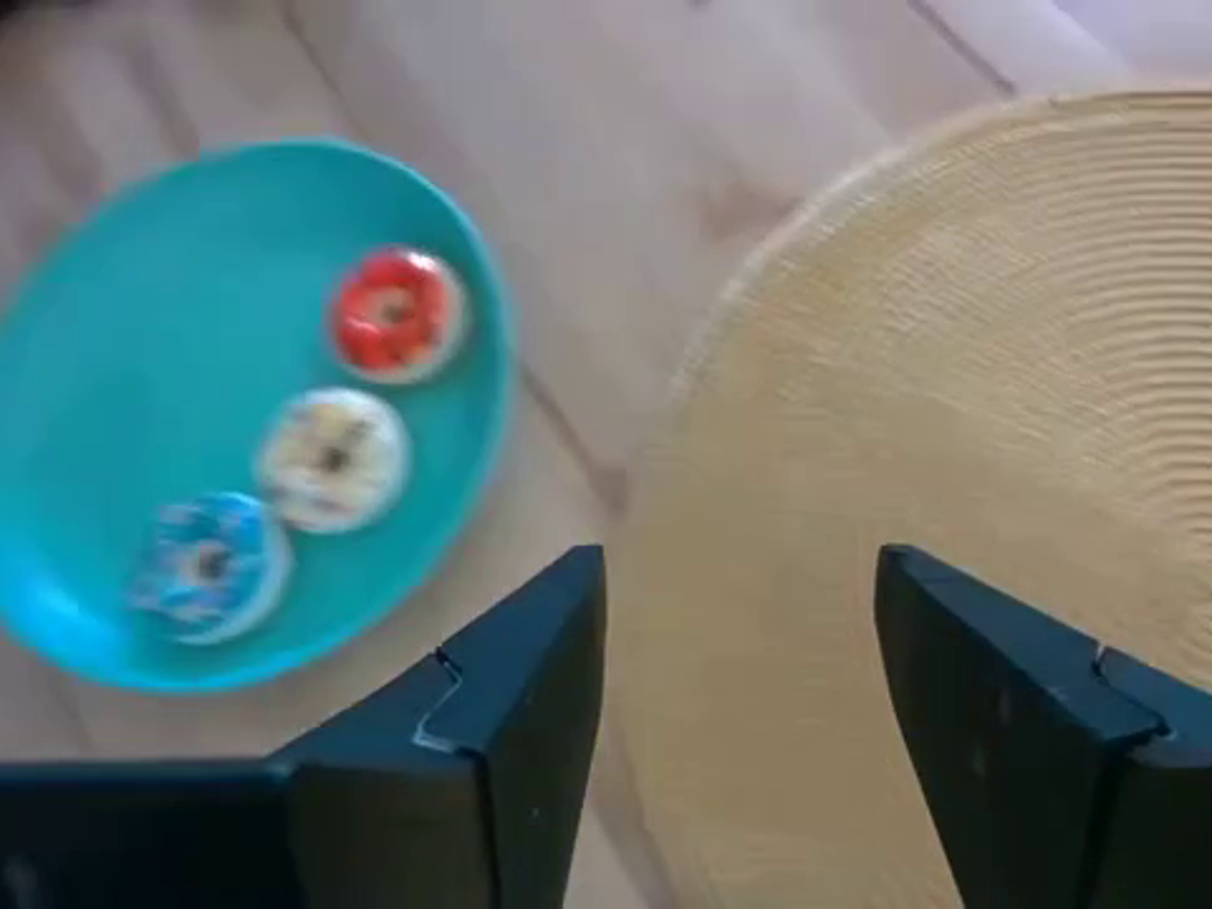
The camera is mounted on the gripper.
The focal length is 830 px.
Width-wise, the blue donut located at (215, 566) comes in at 1.8 inches.
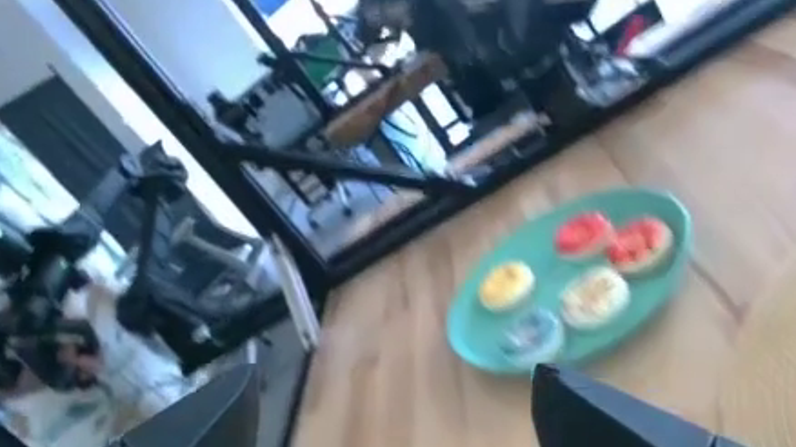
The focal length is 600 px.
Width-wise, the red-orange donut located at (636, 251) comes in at 1.8 inches.
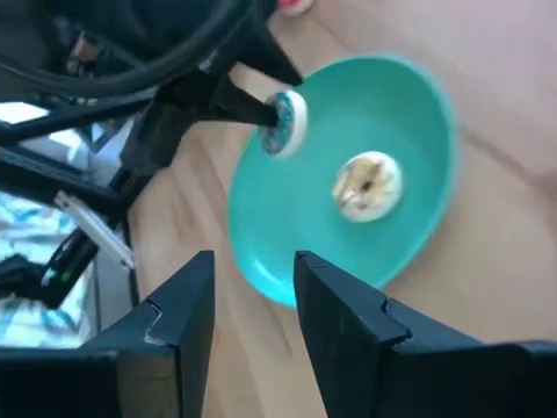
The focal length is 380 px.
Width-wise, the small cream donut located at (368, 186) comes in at 1.8 inches.
